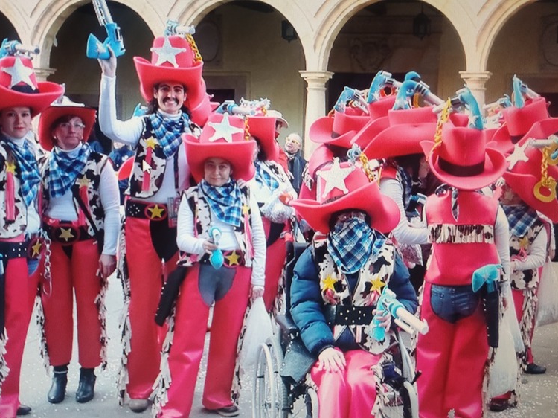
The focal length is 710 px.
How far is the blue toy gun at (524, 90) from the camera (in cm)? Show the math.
Edge pixels: (516, 74), (516, 107)
True span ~ 24.2 cm
Span in pixels = 107 - 74 = 33 px
Distance from the camera = focal length * true span / span in pixels = 710 * 24.2 / 33 = 520.7 cm
